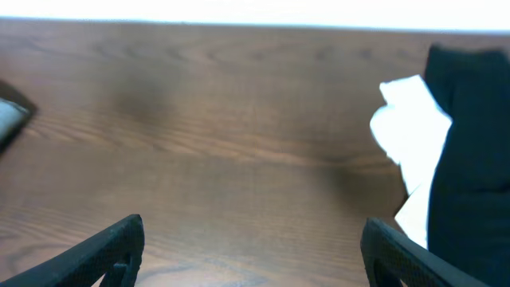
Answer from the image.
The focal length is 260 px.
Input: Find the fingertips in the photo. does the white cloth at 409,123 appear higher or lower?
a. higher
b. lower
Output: a
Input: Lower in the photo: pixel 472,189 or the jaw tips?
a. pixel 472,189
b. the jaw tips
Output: b
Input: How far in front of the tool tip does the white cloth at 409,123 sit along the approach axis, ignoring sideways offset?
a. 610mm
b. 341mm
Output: b
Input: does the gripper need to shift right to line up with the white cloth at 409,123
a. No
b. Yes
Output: b
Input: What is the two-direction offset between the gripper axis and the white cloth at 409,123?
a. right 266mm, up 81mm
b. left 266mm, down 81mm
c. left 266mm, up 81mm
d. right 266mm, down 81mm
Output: d
